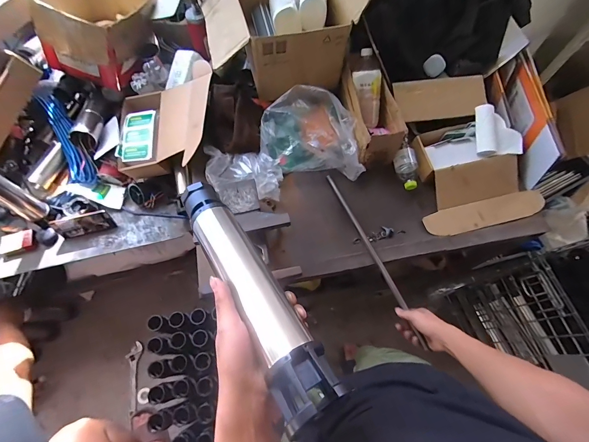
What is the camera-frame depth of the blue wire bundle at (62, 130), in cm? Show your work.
Opposite edges: (50, 94), (87, 186)
Real size parallel to the image plane ≈ 32.0 cm
Size in the image = √((87 - 50)² + (186 - 94)²) = 99 px
Focal length ≈ 300 px
Depth = focal length · real size / size in the image = 300 · 32.0 / 99 = 97.0 cm
